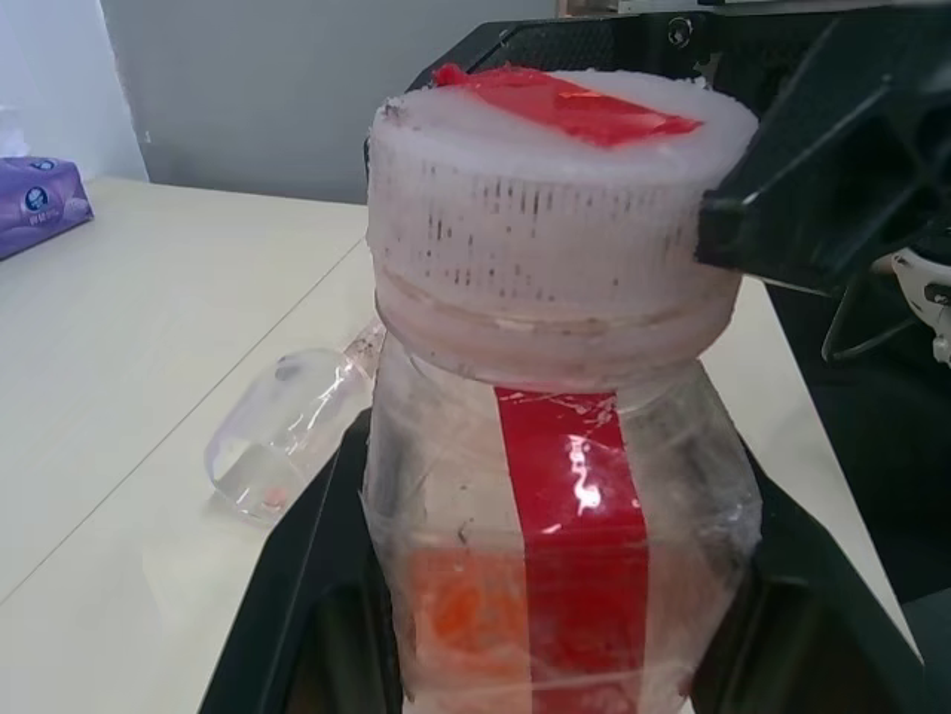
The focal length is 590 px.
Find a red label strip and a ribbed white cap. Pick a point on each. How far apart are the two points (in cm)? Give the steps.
Red label strip: pixel (583, 647), depth ≈ 6.1 cm
Ribbed white cap: pixel (532, 249), depth ≈ 5.4 cm
Offset across the image ≈ 4.1 cm
Depth offset = 6.1 - 5.4 = 0.7 cm
Straight-line distance = sqrt(offset across the image^2 + depth offset^2) = sqrt(4.1^2 + 0.7^2) = 4.2 cm
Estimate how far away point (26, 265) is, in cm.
54.1
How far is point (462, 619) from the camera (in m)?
0.061
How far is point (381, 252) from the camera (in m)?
0.060
